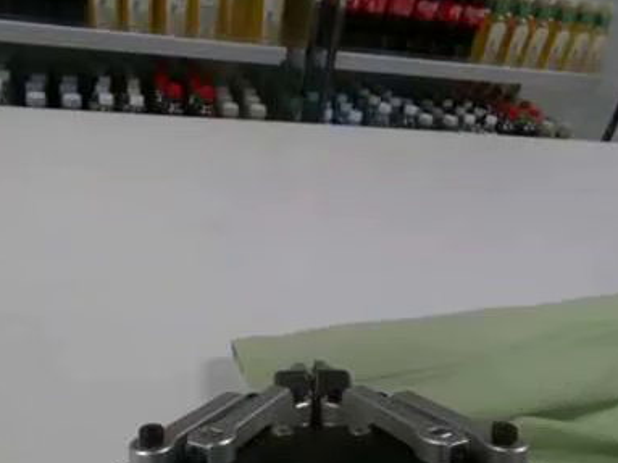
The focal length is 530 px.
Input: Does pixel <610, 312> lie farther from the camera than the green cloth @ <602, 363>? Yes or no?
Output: Yes
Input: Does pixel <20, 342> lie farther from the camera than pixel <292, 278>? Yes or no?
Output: No
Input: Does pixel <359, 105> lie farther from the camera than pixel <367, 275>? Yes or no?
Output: Yes
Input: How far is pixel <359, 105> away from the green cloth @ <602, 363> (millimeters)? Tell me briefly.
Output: roughly 1259 mm
